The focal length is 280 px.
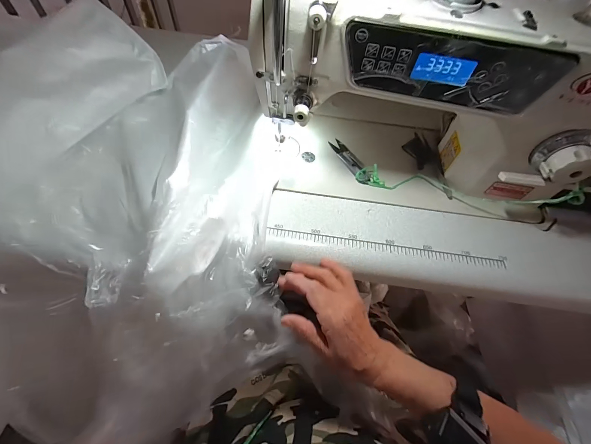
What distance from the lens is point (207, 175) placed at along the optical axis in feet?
1.171

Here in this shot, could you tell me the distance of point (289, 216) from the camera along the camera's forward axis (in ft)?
1.264

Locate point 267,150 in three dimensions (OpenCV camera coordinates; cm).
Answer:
(-4.3, -10.9, 43.3)

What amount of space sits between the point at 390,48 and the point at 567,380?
722 millimetres

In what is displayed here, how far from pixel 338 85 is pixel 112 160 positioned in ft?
1.048

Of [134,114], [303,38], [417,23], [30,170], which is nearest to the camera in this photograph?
[417,23]

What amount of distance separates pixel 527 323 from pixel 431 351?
260 millimetres

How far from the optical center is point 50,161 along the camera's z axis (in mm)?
348

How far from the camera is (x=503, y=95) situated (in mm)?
284

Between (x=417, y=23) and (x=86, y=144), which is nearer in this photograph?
(x=417, y=23)

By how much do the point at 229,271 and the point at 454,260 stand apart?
29.0 centimetres

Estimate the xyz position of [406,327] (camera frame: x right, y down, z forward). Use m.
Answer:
(0.356, 0.337, 0.902)

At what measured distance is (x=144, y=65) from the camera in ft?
1.523

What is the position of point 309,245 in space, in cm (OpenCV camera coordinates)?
(1.8, 3.0, 36.6)

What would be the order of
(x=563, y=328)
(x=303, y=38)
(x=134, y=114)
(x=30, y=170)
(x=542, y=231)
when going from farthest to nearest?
(x=563, y=328) > (x=134, y=114) > (x=542, y=231) > (x=30, y=170) > (x=303, y=38)

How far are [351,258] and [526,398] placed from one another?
1.506ft

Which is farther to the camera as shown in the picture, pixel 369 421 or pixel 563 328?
pixel 563 328

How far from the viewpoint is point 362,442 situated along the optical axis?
32.3 centimetres

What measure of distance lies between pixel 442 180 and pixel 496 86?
0.539 feet

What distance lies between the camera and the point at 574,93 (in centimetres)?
27.4

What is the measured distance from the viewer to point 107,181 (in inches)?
15.06

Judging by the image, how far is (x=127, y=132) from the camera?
1.331 feet

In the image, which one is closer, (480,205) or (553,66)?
(553,66)
